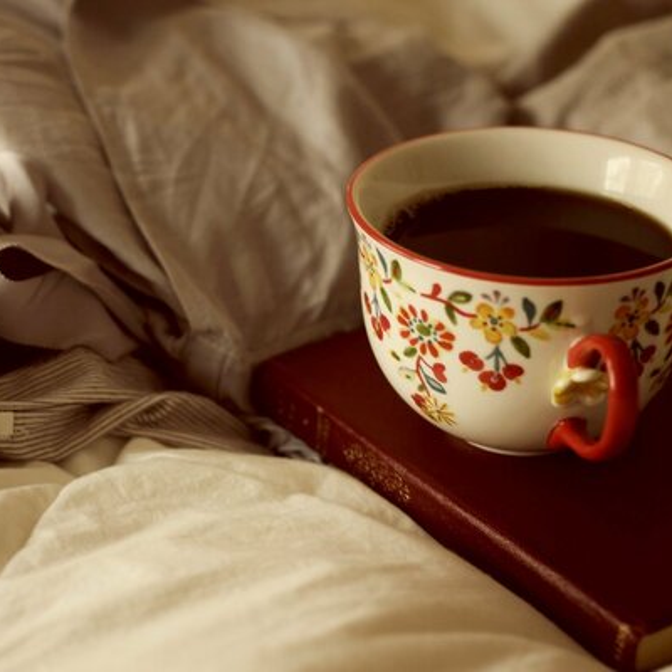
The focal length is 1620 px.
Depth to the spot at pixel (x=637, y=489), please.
Its depth is about 53 centimeters.
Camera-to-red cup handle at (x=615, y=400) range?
That's 49 centimeters.
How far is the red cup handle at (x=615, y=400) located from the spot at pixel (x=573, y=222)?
Somewhere around 8 centimeters.
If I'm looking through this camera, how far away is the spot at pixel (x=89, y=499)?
About 53 centimeters from the camera.
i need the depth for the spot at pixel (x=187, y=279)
Estimated at 61 centimeters.
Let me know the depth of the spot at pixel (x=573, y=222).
Around 55 centimeters.
